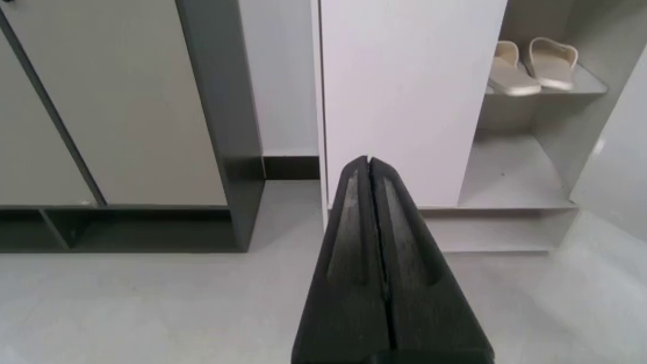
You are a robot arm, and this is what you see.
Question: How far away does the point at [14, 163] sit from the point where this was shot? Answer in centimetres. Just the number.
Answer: 66.1

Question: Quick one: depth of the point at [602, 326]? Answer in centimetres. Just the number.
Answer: 65.9

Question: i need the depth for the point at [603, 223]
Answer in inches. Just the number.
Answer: 31.5

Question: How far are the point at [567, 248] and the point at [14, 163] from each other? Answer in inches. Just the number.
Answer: 41.1

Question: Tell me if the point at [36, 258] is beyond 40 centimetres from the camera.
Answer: Yes.

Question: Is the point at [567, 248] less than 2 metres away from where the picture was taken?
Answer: Yes.

